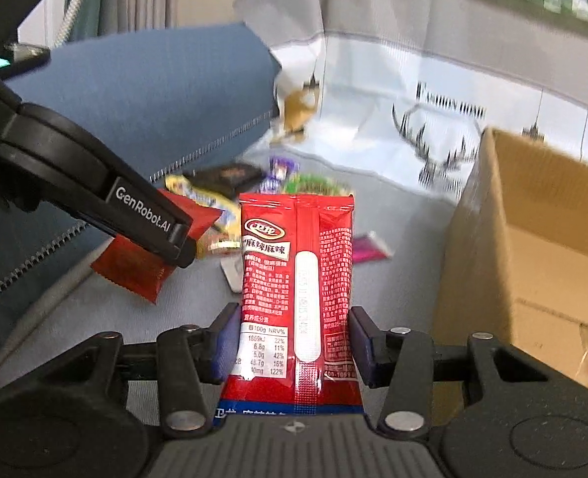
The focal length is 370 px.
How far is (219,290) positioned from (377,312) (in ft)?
0.429

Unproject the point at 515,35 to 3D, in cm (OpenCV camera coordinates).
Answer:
(37.0, -33.7, 47.1)

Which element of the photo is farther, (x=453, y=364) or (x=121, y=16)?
(x=121, y=16)

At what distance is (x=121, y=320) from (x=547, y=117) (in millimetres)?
660

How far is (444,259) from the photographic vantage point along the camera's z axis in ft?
1.169

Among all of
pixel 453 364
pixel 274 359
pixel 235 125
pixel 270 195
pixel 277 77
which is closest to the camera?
pixel 453 364

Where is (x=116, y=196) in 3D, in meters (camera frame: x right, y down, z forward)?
(-0.060, -0.014, 0.115)

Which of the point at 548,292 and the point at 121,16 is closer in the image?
the point at 548,292

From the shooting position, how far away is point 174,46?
1.229ft

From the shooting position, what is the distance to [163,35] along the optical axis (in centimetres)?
39.7

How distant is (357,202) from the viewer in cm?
42.5

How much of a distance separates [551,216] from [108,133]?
462mm

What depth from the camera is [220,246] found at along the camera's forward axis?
1.074 feet

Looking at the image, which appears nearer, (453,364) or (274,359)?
(453,364)

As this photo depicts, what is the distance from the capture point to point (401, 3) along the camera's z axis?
518mm

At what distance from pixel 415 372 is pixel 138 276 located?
17.7cm

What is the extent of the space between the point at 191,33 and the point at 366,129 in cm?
32.2

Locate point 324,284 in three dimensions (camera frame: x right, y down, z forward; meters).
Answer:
(0.013, 0.019, 0.155)

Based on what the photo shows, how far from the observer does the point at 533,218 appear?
1.191 feet

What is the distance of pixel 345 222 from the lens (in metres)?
0.177

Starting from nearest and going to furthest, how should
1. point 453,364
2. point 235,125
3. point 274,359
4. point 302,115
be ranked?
point 453,364 < point 274,359 < point 235,125 < point 302,115

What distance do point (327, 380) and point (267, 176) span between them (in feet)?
1.012

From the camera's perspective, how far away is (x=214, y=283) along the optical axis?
303 mm
